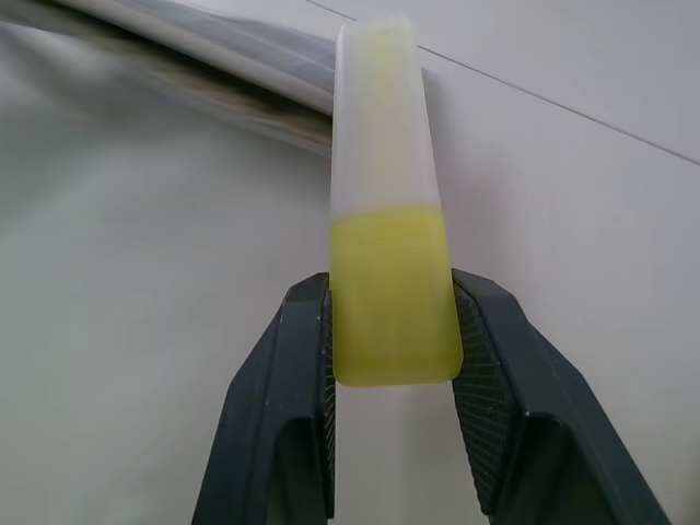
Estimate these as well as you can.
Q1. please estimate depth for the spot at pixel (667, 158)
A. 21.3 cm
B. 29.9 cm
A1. A.

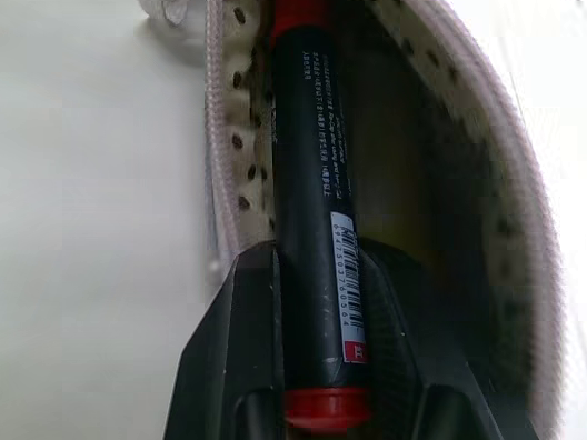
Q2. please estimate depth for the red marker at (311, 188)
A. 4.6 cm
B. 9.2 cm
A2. B.

